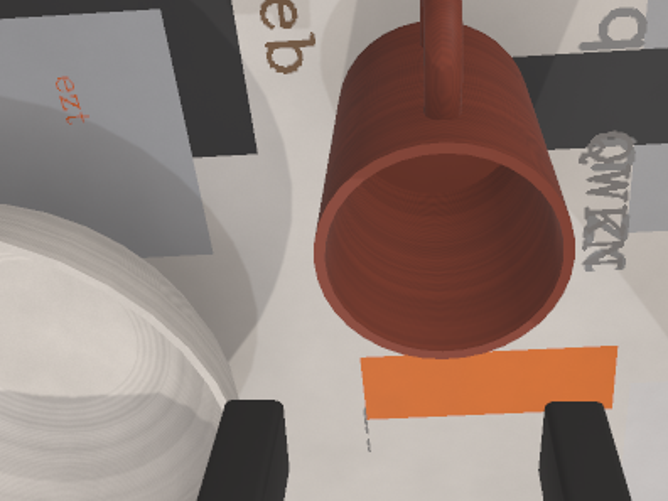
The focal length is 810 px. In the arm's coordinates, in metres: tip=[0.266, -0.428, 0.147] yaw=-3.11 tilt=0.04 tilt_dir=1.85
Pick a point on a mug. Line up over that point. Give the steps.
Mug: pixel (441, 216)
Spot straight below the gripper: (409, 100)
Gap right in the image ≈ 0.012 m
Gap up in the image ≈ -0.038 m
Image right, in the arm's axes = (cos(yaw), sin(yaw)) = (cos(-3.11), sin(-3.11)) = (-1.000, -0.032)
Image up, in the arm's axes = (-sin(yaw), cos(yaw)) = (0.032, -1.000)
Move = gap right × image right + gap up × image up = 0.012 × (-1.000, -0.032) + (-0.038) × (0.032, -1.000) = (-0.013, 0.038) m
Goal = tip + move = (0.266, -0.428) + (-0.013, 0.038) = (0.253, -0.390) m
Length of the move = √((-0.013)² + 0.038²) = 0.040 m
Lined up already (within 0.02 m)? 0.040 ≥ 0.02, so no
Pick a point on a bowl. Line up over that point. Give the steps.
Bowl: pixel (26, 363)
Spot straight below the gripper: (409, 100)
Gap right in the image ≈ -0.168 m
Gap up in the image ≈ -0.124 m
Image right, in the arm's axes = (cos(yaw), sin(yaw)) = (cos(-3.11), sin(-3.11)) = (-1.000, -0.032)
Image up, in the arm's axes = (-sin(yaw), cos(yaw)) = (0.032, -1.000)
Move = gap right × image right + gap up × image up = -0.168 × (-1.000, -0.032) + (-0.124) × (0.032, -1.000) = (0.164, 0.129) m
Goal = tip + move = (0.266, -0.428) + (0.164, 0.129) = (0.430, -0.299) m
Length of the move = √(0.164² + 0.129²) = 0.209 m
Lined up already (within 0.02 m)? 0.209 ≥ 0.02, so no
